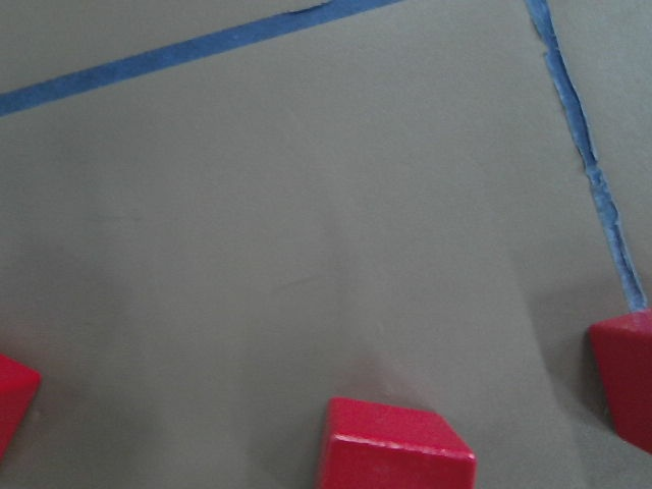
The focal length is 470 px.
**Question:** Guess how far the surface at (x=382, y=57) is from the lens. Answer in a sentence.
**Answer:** In camera coordinates, the surface at (x=382, y=57) has a depth of 215 mm.

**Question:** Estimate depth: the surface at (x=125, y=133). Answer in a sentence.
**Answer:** From the lens, the surface at (x=125, y=133) is about 211 mm away.

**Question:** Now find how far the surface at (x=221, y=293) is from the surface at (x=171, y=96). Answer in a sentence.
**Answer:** The estimated distance from the surface at (x=221, y=293) to the surface at (x=171, y=96) is 92 mm.

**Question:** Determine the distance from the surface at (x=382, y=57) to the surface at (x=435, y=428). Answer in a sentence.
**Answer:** The 3D distance between the surface at (x=382, y=57) and the surface at (x=435, y=428) comes to 159 mm.

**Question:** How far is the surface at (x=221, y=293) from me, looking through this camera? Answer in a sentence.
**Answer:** The z-distance from the camera to the surface at (x=221, y=293) is 206 mm.

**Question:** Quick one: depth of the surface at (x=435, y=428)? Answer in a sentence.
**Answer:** The depth of the surface at (x=435, y=428) is 178 mm.

